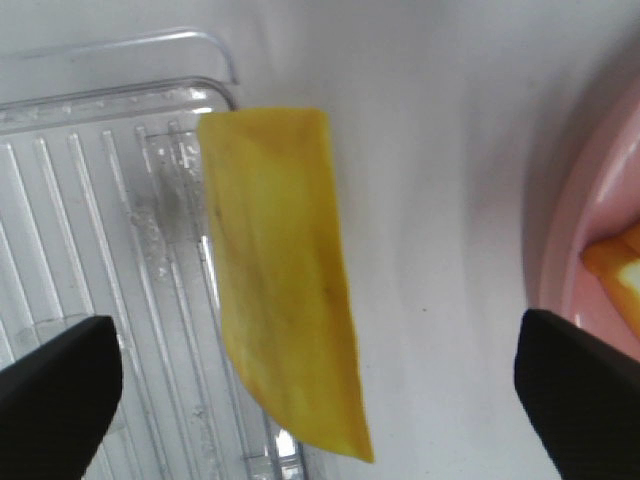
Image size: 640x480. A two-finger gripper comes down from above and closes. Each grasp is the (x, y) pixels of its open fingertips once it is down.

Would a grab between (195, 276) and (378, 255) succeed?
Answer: Yes

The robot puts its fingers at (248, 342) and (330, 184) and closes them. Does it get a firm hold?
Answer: No

